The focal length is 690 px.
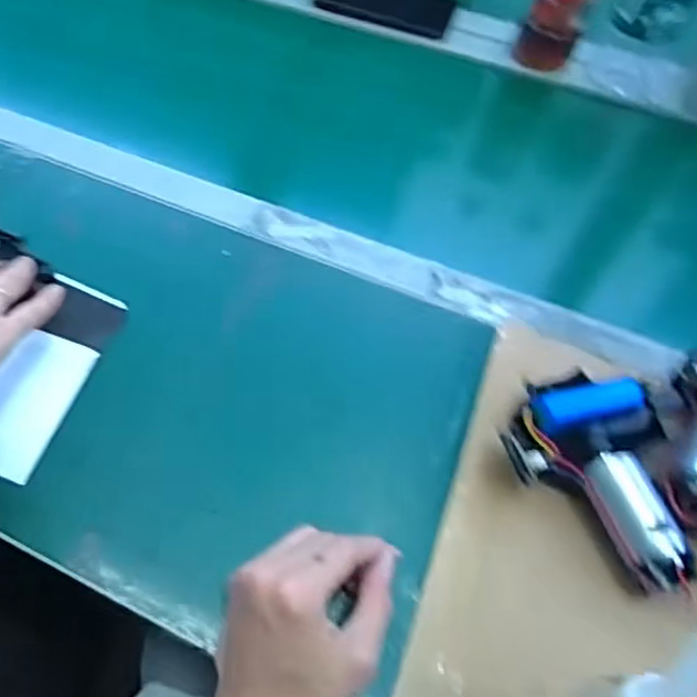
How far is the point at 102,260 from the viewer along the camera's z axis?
0.534m

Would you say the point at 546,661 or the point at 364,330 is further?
the point at 364,330

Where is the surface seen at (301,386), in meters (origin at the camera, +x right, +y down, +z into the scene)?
(-0.041, 0.028, 0.555)

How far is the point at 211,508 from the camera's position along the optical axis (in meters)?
0.530

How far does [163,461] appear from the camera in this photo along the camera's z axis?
524mm

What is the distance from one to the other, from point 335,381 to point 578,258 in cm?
58.1

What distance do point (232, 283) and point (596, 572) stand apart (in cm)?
31.8

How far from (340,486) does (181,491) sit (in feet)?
0.392

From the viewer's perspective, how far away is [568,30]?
0.725m

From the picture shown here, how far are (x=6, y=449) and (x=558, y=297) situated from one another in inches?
32.64

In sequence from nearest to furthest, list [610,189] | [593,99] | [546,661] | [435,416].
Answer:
[546,661] → [435,416] → [593,99] → [610,189]

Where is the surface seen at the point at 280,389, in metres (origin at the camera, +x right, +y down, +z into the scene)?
(-0.057, 0.031, 0.553)

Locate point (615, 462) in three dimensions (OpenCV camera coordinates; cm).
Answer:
(16.1, 6.7, 48.6)

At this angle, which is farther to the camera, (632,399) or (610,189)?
(610,189)

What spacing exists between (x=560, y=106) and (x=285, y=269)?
1.421 ft

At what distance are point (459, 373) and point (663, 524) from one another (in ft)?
0.500

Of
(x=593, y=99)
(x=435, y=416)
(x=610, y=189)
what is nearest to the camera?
(x=435, y=416)

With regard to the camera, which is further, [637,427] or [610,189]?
[610,189]

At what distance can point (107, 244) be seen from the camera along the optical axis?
1.788 ft

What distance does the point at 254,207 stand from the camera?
60.3cm

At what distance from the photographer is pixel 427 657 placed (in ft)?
1.453

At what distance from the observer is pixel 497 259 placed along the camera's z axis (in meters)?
1.070

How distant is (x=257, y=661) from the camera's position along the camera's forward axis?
14.77 inches
